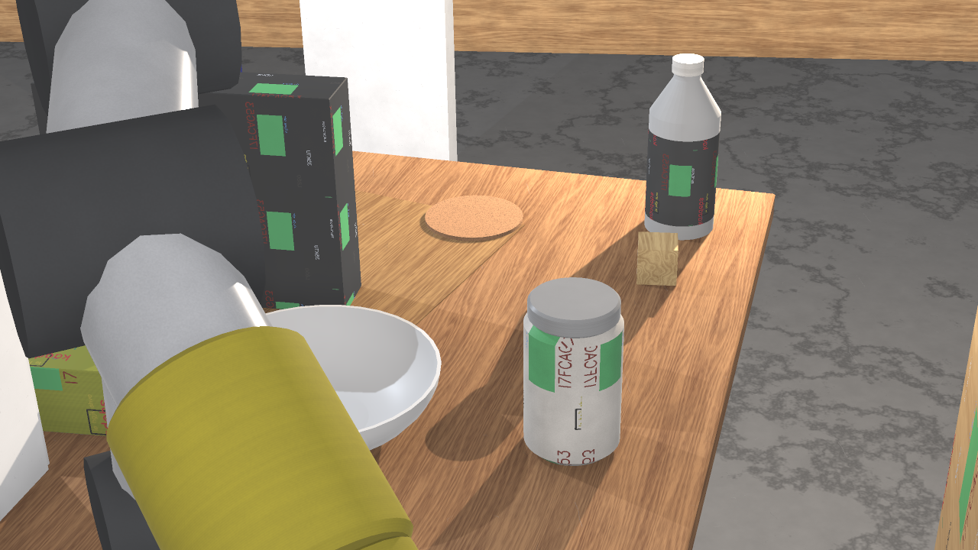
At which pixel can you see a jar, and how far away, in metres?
(572,370), 0.967 metres

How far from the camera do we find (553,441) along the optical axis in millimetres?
1000

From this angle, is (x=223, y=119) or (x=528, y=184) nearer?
(x=223, y=119)

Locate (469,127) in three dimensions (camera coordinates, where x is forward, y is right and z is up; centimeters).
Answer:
(367.4, -5.3, 40.2)

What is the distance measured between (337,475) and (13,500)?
65.0cm

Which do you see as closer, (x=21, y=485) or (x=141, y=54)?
(x=141, y=54)

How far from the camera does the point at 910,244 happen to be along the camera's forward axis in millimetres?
3016

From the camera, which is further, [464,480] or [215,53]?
[464,480]

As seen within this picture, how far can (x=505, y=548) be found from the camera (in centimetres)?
93.1

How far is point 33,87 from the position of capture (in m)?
1.170

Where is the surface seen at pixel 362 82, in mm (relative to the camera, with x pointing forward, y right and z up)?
(2707, -254, 385)

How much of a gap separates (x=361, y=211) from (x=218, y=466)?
1017mm

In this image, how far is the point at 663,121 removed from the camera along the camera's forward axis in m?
1.296

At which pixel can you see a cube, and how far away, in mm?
(657, 258), 1250 mm

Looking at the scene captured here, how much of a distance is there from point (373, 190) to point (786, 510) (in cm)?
105.4

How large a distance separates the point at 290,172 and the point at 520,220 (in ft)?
0.981

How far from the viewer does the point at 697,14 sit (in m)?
4.109

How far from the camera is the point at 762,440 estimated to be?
2357 millimetres

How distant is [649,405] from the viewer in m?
1.085
